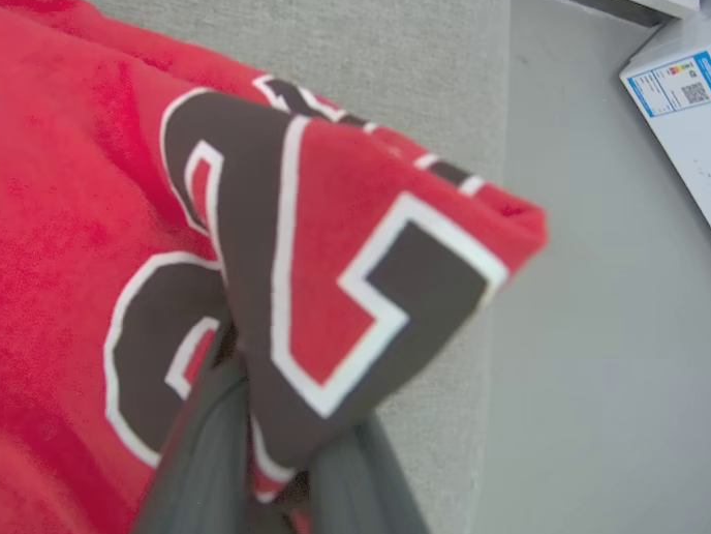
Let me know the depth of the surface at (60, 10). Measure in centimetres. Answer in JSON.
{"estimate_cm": 16.4}
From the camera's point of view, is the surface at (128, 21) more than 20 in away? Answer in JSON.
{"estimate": false}
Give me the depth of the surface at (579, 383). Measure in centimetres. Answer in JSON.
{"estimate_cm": 77.2}
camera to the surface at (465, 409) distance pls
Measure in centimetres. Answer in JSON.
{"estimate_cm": 25.4}
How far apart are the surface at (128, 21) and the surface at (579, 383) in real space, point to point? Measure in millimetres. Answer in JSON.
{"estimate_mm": 758}
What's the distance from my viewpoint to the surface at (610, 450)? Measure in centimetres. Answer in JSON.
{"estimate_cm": 80.2}
